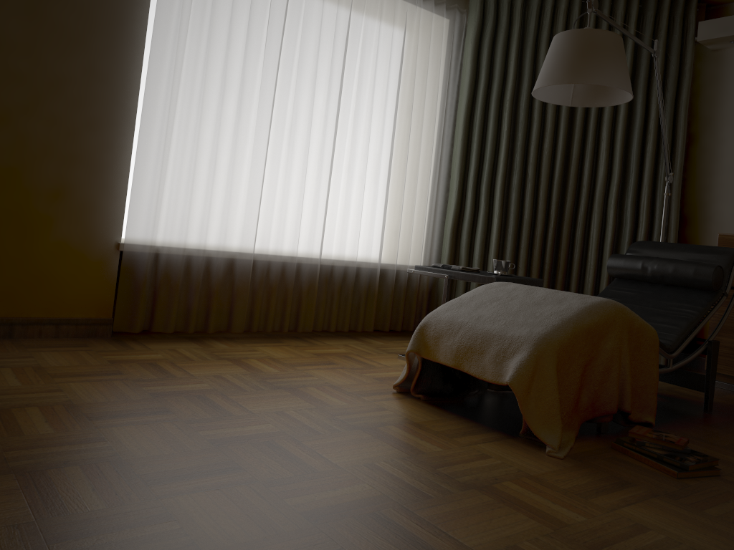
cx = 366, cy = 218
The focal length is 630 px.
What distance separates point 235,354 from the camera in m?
3.11

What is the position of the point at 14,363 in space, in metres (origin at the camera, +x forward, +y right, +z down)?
(2.49, -1.38, 0.57)

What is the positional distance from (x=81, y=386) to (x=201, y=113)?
154 cm

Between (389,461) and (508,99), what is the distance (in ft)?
9.92

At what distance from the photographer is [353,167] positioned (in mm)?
3920

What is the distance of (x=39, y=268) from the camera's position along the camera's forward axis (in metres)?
2.96

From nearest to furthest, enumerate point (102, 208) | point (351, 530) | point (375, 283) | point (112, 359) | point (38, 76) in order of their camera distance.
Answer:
point (351, 530) < point (112, 359) < point (38, 76) < point (102, 208) < point (375, 283)

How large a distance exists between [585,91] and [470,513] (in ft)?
7.35

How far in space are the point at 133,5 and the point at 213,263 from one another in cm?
137

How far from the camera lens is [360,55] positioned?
3.94 metres

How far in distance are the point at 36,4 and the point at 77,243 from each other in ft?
3.68

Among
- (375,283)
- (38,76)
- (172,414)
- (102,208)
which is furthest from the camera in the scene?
(375,283)

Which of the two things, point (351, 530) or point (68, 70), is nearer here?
point (351, 530)

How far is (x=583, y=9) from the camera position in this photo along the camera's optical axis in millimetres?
4358

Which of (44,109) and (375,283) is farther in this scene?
(375,283)

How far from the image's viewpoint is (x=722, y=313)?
368cm

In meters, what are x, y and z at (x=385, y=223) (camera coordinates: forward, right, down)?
(4.10, 0.12, 0.04)

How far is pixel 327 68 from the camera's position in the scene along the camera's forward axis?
12.5 ft

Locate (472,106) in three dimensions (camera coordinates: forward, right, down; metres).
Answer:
(4.40, 0.73, -0.78)

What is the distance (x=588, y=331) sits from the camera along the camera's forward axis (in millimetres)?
2336

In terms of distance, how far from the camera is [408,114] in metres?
4.19

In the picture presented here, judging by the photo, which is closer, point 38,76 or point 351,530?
point 351,530

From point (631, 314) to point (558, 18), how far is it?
252cm
